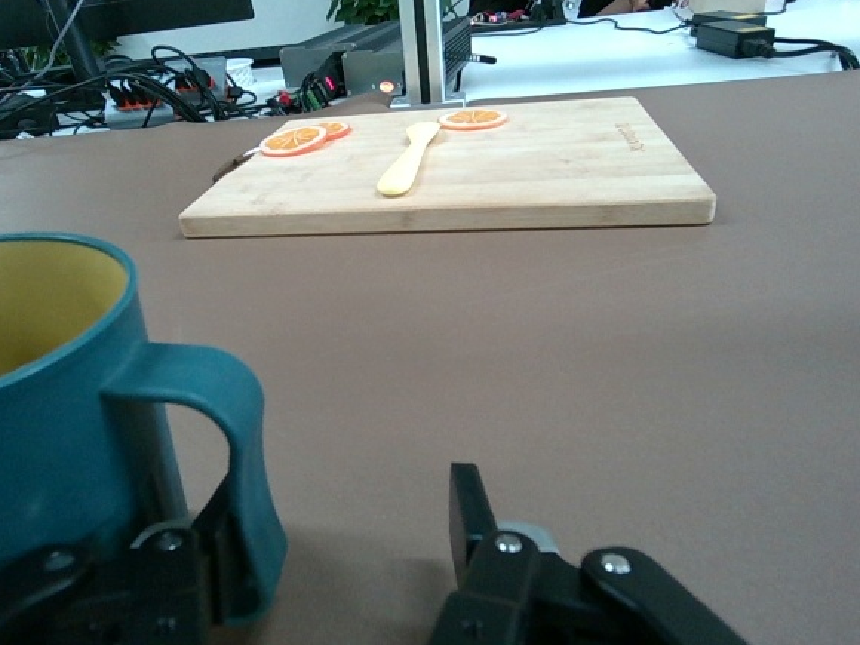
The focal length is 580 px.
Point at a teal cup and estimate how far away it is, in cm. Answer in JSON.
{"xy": [45, 386], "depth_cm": 9.9}
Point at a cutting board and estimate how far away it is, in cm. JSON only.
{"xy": [568, 163], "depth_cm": 38.5}
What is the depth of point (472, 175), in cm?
38.5
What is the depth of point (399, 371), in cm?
24.1
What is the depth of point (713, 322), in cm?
24.6
